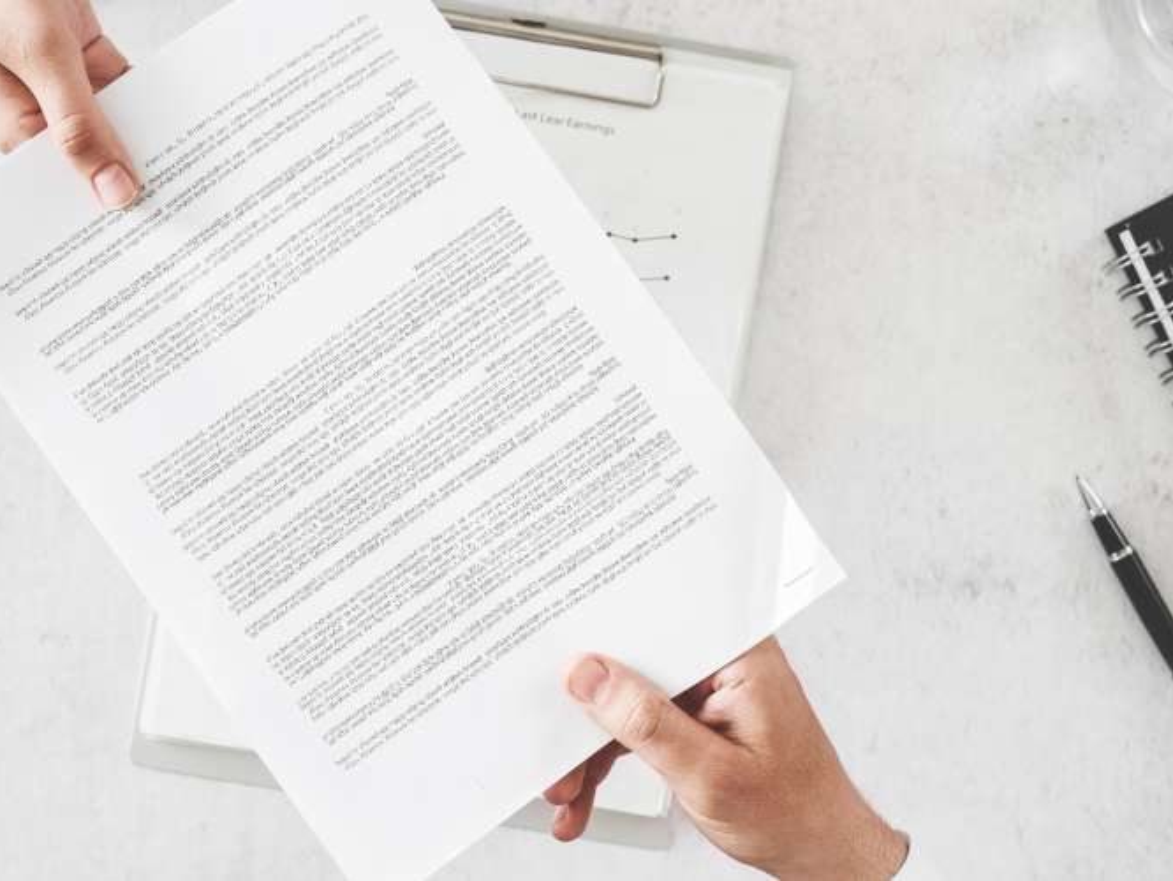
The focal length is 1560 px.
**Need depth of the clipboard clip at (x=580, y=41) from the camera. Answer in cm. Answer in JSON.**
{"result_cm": 59.4}

